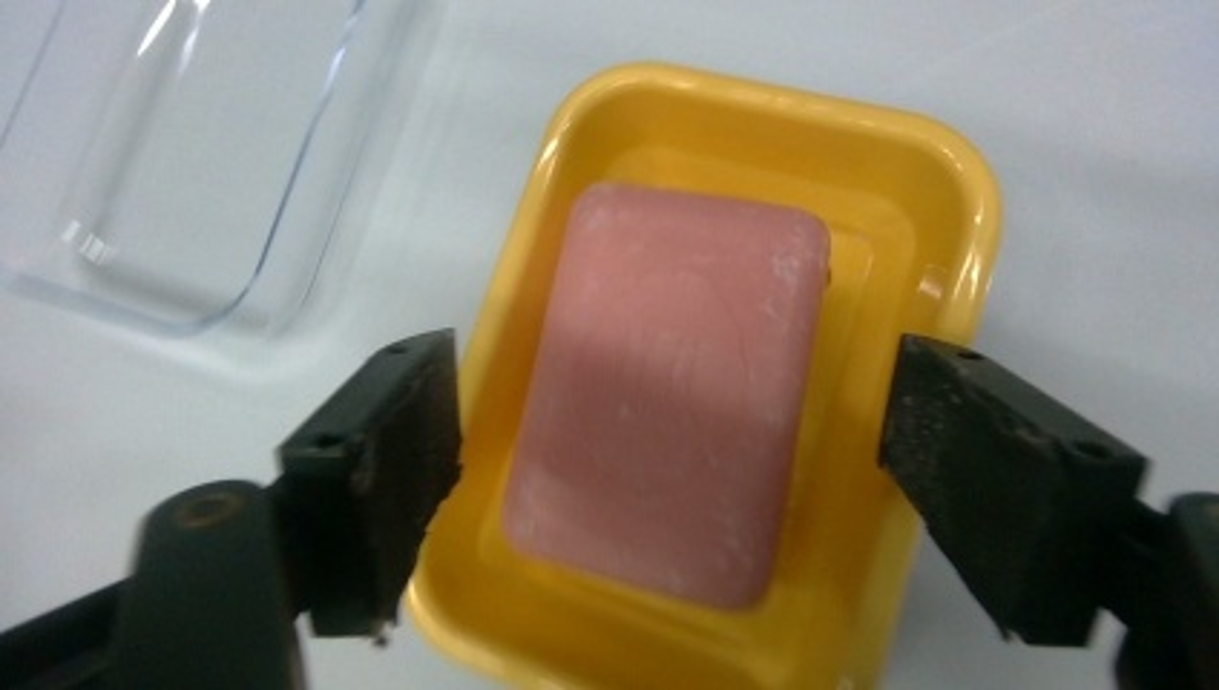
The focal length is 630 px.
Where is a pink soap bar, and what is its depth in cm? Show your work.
Location: (645, 495)
Endpoints: (629, 583), (701, 196)
Apparent span = √((701 − 629)² + (583 − 196)²) = 394 px
True span ≈ 7.4 cm
Distance = focal length × true span / apparent span = 630 × 7.4 / 394 = 11.8 cm
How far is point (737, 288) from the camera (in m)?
0.116
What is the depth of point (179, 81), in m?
0.203
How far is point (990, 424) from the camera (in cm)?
7.2
